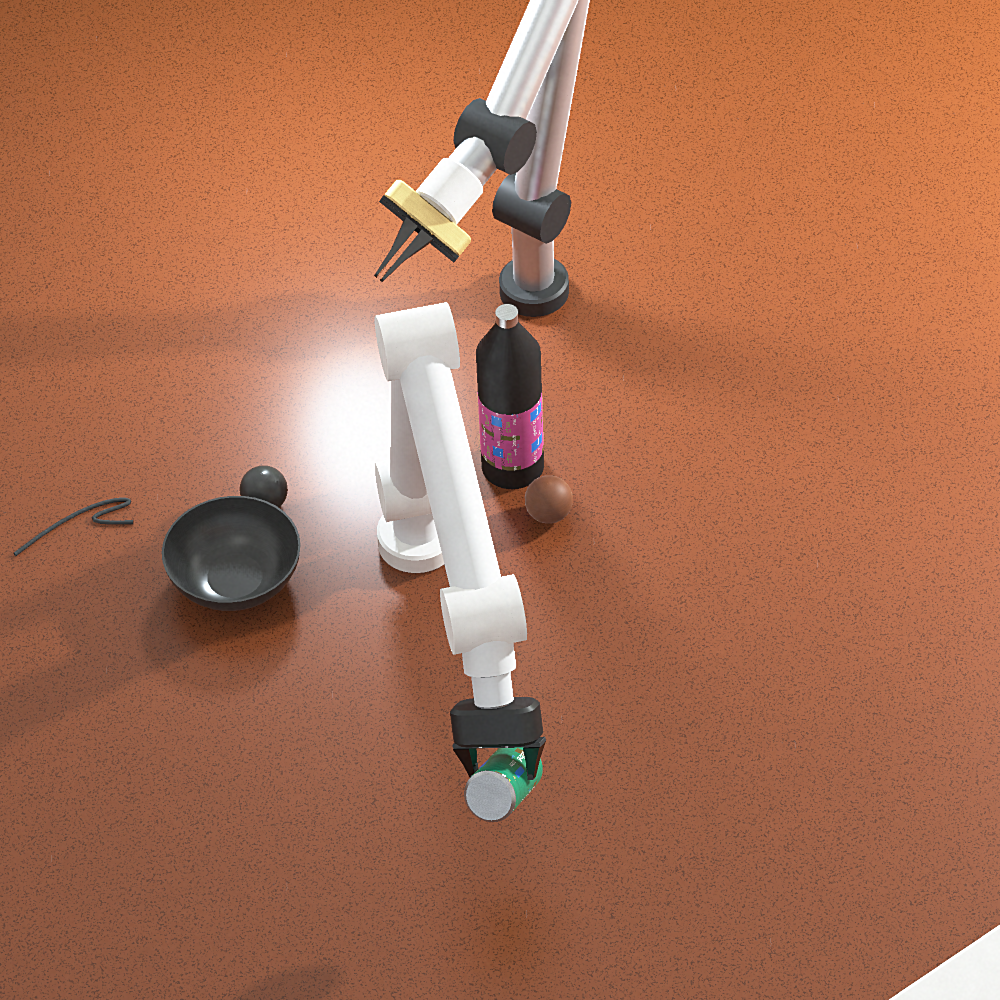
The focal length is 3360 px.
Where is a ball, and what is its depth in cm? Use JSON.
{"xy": [548, 499], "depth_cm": 460.2}
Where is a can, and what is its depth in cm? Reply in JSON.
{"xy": [500, 785], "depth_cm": 408.0}
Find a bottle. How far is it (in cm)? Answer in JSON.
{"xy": [510, 402], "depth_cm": 455.7}
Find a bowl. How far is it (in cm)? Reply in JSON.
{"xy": [231, 552], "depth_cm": 462.7}
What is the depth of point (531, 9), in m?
4.550
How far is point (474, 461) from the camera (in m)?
4.729
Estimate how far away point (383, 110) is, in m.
5.204
